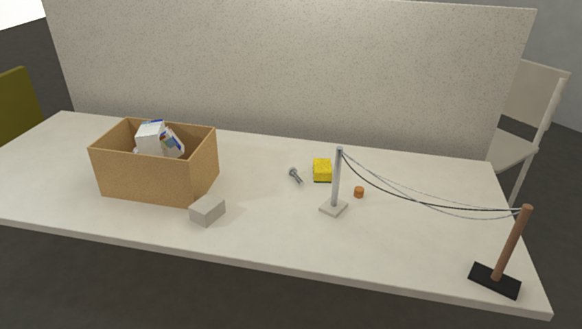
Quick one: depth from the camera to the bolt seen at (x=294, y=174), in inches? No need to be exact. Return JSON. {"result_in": 49}
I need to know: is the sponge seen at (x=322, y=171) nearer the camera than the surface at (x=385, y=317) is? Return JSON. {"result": true}
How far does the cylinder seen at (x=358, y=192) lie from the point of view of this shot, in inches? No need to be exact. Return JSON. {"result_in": 46}
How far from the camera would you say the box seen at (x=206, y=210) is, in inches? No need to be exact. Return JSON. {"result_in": 41}
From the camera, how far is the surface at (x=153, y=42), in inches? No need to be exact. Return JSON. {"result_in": 59}
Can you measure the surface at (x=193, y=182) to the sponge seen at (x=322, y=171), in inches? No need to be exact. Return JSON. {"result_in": 16}
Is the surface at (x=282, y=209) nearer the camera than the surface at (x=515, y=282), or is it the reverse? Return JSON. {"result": "surface at (x=515, y=282)"}
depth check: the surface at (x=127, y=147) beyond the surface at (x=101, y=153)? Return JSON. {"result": true}
